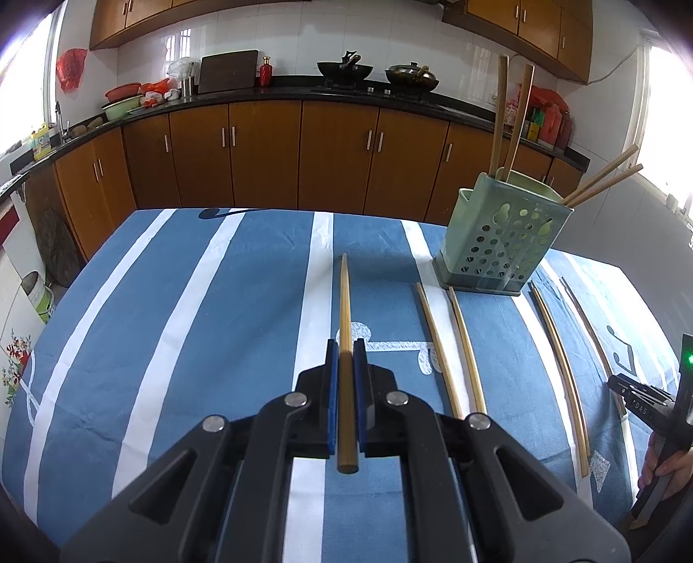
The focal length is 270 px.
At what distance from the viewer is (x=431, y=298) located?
10.90 inches

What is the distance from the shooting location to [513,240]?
0.788 ft

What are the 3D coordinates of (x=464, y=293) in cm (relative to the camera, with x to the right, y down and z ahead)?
(13.9, 1.2, 29.0)

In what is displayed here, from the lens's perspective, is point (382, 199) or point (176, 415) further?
point (382, 199)

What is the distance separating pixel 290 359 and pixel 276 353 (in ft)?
0.041

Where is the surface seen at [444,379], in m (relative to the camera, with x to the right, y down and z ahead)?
(0.083, 0.081, 0.203)

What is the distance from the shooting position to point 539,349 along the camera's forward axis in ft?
0.771

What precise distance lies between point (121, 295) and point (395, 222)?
377mm

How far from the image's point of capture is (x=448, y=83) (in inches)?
52.74

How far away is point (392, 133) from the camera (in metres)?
1.150

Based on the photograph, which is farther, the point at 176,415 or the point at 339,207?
the point at 339,207

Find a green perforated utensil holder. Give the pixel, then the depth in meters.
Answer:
[503, 242], 0.243 meters

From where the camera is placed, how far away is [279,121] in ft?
3.558

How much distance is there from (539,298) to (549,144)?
1778mm

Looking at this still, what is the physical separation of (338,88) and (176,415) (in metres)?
1.540

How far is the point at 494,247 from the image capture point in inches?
9.82

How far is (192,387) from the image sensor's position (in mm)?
171

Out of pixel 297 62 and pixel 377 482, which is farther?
pixel 297 62
